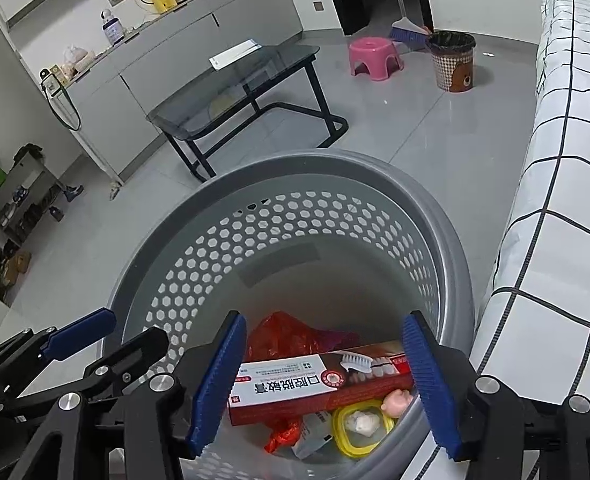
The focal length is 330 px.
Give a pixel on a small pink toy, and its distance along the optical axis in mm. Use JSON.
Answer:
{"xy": [397, 400], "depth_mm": 314}

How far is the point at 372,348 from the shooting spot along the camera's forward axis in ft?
1.12

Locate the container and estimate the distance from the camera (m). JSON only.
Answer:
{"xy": [364, 424], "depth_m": 0.326}

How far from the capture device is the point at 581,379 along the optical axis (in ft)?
0.25

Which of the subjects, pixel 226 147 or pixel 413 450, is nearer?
pixel 413 450

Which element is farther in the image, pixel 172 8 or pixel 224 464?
pixel 172 8

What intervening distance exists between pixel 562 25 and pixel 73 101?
2274 mm

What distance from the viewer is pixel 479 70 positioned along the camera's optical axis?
1.47m

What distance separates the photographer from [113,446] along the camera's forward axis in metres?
0.07

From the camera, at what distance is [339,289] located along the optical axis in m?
0.36

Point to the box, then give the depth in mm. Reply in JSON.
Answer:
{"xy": [316, 386], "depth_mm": 291}

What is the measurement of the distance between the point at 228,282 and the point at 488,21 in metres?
2.31

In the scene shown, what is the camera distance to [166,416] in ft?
0.22

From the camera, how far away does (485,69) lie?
4.769 ft

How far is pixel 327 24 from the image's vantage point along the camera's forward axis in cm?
242.1

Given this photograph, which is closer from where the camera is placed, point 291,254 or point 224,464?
point 224,464

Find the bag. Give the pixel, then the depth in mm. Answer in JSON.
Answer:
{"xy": [281, 331], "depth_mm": 346}

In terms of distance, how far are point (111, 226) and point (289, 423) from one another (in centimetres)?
189.7

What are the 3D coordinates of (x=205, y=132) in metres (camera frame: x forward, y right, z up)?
(1.086, -0.317, 0.374)

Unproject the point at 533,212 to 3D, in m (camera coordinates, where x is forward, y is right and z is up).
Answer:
(0.127, 0.113, 0.013)

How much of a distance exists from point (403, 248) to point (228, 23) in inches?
100.71
